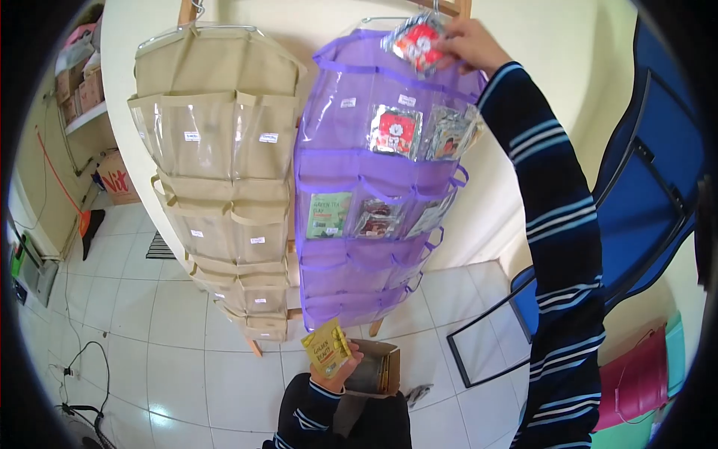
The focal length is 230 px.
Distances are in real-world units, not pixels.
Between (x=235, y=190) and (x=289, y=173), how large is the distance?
8.3 cm

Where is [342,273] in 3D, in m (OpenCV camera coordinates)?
(-0.038, 0.088, 0.488)

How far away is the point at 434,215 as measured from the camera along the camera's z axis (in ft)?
1.438

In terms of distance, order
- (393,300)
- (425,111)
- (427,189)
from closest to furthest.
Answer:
(425,111)
(427,189)
(393,300)

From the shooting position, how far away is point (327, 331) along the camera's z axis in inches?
12.09

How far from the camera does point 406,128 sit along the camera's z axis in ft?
1.022

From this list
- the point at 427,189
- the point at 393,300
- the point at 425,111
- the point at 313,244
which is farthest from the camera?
the point at 393,300

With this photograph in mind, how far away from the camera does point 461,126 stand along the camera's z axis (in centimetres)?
31.1

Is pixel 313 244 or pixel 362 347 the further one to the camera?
pixel 362 347

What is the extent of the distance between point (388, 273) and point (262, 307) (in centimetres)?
29.0

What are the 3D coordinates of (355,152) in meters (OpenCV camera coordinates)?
(-0.007, -0.121, 0.335)

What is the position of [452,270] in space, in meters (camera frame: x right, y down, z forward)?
(0.463, 0.193, 1.089)

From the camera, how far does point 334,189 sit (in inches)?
13.56

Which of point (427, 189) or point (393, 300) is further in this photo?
point (393, 300)

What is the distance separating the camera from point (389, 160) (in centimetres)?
34.5

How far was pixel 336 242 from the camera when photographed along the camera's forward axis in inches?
17.67

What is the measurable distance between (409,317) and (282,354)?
508 millimetres

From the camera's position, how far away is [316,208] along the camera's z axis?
0.382 metres

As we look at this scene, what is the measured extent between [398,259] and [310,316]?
26.5 centimetres

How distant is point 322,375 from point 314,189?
0.269 meters

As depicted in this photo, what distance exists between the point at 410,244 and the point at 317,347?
11.88 inches

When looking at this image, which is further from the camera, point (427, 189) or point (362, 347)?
point (362, 347)

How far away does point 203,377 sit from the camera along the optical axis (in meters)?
0.541
